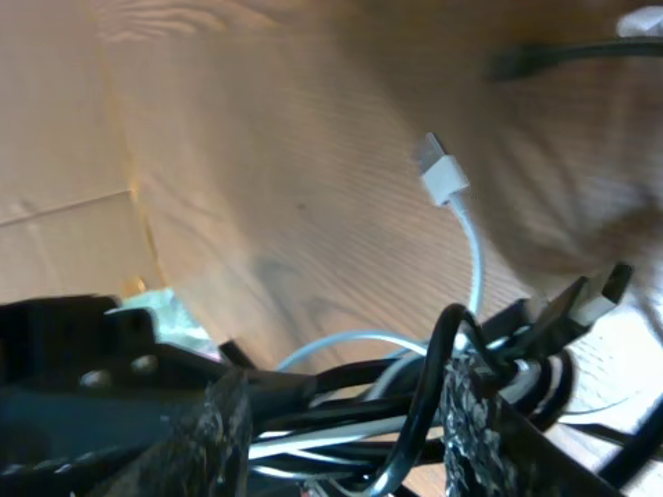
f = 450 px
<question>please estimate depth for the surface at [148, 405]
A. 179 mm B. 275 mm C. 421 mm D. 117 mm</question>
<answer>D.</answer>
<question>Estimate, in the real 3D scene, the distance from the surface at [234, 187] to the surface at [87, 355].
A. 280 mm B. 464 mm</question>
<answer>A.</answer>
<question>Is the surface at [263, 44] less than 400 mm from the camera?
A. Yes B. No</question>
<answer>A.</answer>
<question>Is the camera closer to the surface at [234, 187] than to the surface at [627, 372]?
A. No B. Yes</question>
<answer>A.</answer>
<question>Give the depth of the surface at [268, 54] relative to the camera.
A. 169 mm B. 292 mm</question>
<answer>B.</answer>
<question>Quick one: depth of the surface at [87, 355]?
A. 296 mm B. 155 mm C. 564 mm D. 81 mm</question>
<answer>B.</answer>
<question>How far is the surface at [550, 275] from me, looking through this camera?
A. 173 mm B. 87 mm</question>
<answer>A.</answer>
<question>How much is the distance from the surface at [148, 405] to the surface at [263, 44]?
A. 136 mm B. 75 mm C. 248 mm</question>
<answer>C.</answer>
